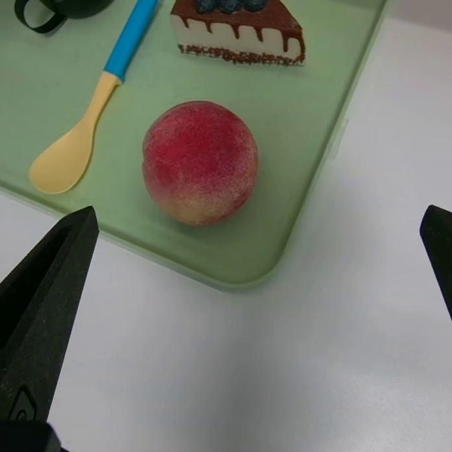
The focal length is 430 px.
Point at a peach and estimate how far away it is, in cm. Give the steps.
Location: (199, 144)
Edge pixels: (200, 101), (200, 225)
Size in the image = 225 - 101 = 124 px
Real size: about 7.3 cm
Depth = focal length * real size / size in the image = 430 * 7.3 / 124 = 25.3 cm
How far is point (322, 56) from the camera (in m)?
0.305
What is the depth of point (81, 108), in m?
0.334
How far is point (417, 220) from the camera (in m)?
0.273
